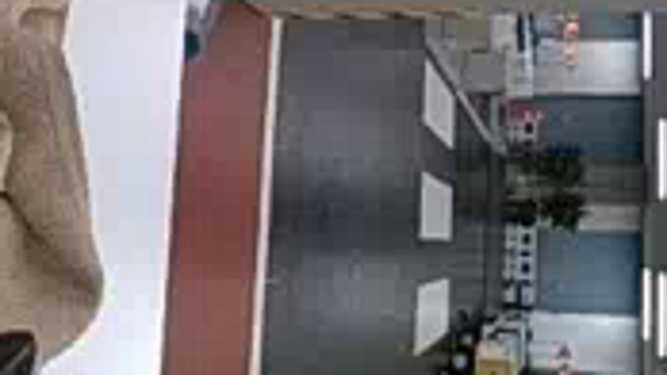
Tell me the distance from the viewpoint to the spot at [335, 254]. In meters, please.
Answer: About 4.32 metres
Depth of the spot at [557, 350] from the viewer in meters?
Answer: About 11.94 metres
Let me check the distance from the spot at [515, 143] to the spot at [527, 204]. In meters, please.
Answer: About 0.92 metres
How far are the spot at [335, 254] and the spot at [243, 93] from each other in meters?
Answer: About 1.52 metres
How far is the spot at [515, 143] from me, looking through this camera in meters?
Answer: About 12.28 metres
